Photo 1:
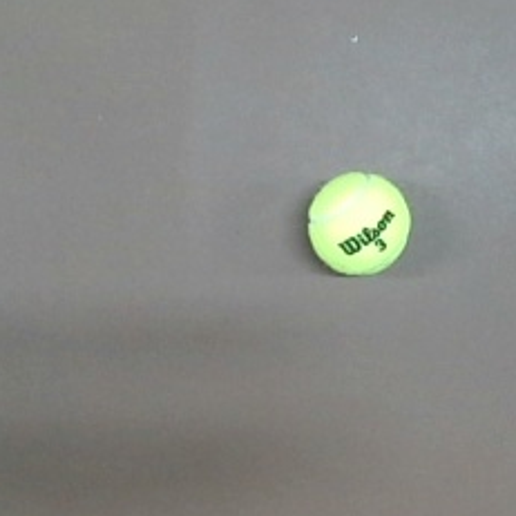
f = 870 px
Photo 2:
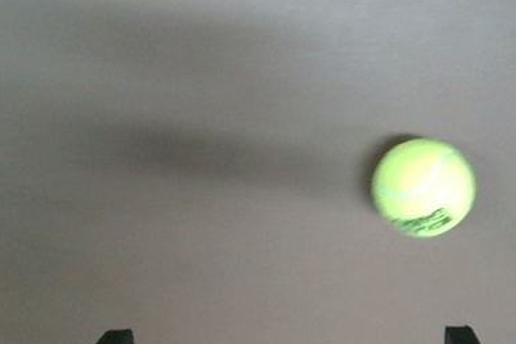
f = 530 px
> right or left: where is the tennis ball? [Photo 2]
Right.
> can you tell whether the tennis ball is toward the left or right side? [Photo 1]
Right.
